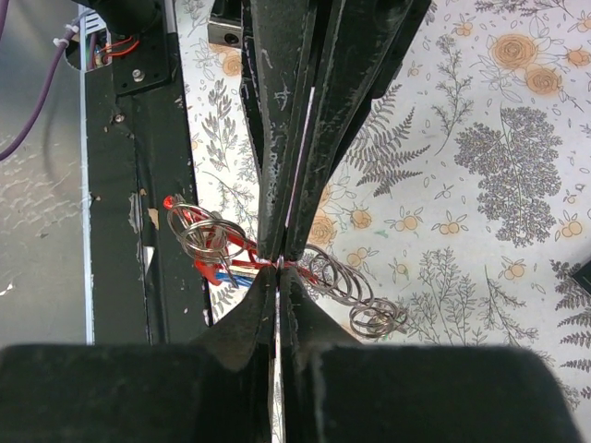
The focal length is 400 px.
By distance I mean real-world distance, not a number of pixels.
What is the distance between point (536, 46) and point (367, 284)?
28.1 cm

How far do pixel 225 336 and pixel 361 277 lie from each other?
0.29 m

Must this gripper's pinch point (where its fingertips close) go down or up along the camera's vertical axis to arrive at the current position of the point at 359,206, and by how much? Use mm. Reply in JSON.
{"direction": "up", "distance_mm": 34}

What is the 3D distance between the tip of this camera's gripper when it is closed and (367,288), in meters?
0.22

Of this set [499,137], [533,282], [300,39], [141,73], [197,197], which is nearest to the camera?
[300,39]

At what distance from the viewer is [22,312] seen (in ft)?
1.33

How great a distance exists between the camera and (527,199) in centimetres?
35.2

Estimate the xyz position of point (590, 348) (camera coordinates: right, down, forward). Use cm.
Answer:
(22.9, 9.9, 31.4)

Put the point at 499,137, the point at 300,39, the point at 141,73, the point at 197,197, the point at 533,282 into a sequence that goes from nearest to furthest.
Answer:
the point at 300,39 < the point at 533,282 < the point at 499,137 < the point at 197,197 < the point at 141,73

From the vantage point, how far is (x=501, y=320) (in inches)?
12.99

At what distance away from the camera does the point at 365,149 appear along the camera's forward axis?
39.0cm

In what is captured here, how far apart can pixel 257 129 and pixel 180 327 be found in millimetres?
274

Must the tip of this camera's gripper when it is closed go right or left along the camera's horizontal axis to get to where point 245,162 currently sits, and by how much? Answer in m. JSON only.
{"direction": "left", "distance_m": 0.045}

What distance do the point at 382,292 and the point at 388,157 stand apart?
128 mm

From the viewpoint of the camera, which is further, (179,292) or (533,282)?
(179,292)

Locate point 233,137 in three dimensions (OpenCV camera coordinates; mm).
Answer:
(-66, -89, 420)

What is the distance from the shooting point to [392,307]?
346 millimetres

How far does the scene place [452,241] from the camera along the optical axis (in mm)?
353

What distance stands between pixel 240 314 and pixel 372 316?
266mm

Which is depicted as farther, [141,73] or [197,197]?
[141,73]

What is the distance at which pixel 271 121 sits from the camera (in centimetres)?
11.6

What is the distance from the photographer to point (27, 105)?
0.48m

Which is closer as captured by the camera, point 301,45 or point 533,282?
point 301,45

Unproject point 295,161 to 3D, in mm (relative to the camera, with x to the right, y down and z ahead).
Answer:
(0, -18, 120)

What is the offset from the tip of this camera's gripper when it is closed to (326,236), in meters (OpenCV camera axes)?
(0.035, -0.006, 0.225)

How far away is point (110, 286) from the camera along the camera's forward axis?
395mm

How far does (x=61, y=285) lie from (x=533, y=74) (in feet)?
1.68
